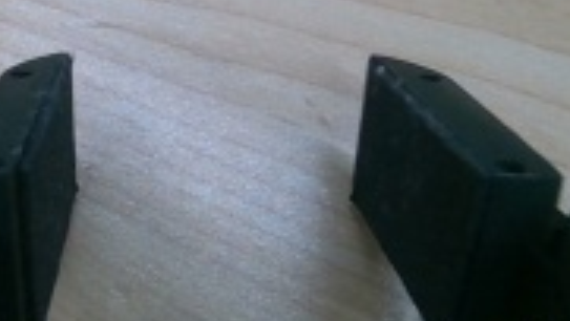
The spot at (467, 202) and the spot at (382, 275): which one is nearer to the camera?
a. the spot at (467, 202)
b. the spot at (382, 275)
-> a.
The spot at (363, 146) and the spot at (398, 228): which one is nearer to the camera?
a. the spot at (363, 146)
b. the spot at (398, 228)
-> b.
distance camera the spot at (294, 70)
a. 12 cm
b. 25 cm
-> a.
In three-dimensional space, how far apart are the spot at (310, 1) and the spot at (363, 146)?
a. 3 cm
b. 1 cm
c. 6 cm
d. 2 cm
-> a.
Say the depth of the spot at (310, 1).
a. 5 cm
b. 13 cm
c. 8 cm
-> b.
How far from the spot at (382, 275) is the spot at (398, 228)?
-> 2 cm
